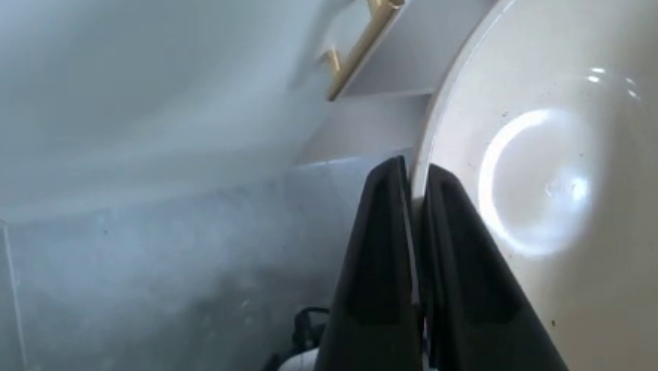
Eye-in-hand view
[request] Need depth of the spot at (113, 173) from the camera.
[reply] 56.2 centimeters
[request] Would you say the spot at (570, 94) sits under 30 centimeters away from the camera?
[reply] Yep
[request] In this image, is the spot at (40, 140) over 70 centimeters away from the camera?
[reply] Nope
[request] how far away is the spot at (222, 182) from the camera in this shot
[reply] 76.8 centimeters
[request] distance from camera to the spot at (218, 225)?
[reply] 89.1 centimeters
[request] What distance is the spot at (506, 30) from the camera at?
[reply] 12.6 centimeters
